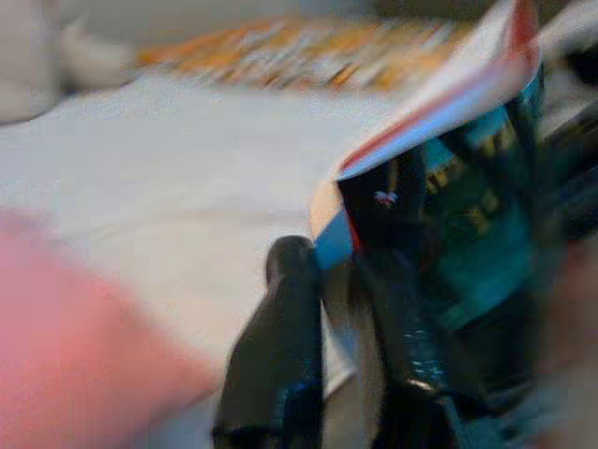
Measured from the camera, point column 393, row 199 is 10.4 centimeters away.
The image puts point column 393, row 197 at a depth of 10.4 centimeters.
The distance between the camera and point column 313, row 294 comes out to 7.9 centimeters.
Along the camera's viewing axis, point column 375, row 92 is 93.2 centimeters out.
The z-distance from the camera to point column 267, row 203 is 60.8 centimeters.
